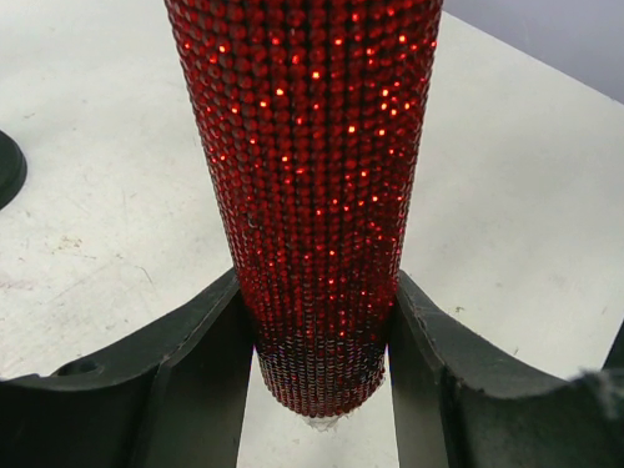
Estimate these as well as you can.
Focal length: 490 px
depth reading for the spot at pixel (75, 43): 514 millimeters
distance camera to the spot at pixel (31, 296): 333 millimeters
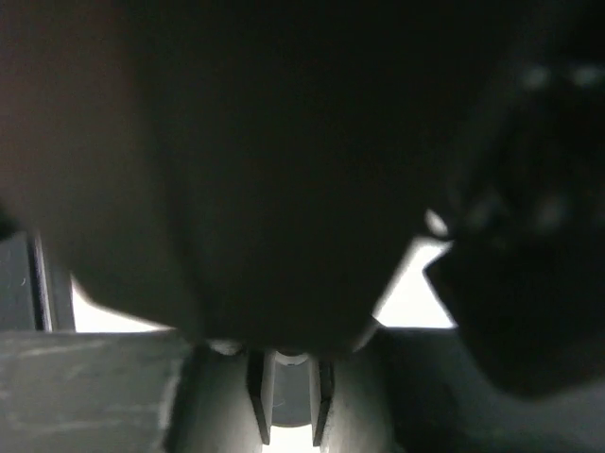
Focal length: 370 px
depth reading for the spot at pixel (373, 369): 34 millimeters
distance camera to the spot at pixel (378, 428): 32 millimeters
